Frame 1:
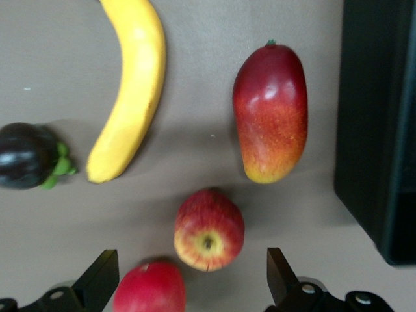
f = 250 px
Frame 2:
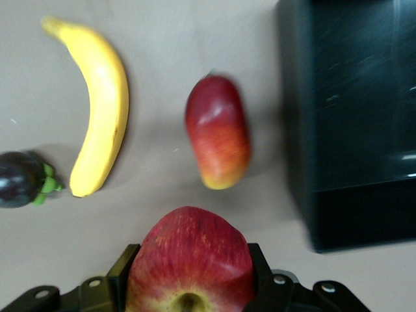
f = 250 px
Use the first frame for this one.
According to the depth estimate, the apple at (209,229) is 22.5 cm from the camera.
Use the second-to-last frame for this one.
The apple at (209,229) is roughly 6.4 cm across.
